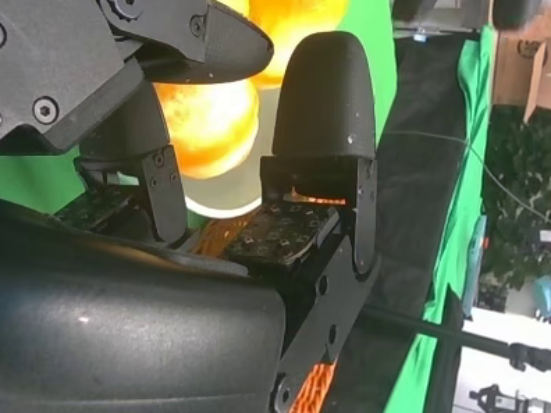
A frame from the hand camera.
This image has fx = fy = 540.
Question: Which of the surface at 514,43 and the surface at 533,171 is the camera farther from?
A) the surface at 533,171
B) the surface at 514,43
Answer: A

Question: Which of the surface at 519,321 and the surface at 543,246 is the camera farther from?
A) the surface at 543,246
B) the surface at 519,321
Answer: B

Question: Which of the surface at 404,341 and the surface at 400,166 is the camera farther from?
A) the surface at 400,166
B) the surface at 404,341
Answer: A

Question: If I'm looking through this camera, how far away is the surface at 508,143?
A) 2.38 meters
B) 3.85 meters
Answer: B

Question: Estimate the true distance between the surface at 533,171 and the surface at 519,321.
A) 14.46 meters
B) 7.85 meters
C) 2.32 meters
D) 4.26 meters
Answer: C

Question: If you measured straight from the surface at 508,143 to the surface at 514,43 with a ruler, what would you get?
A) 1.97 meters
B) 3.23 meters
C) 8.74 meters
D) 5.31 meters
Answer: A

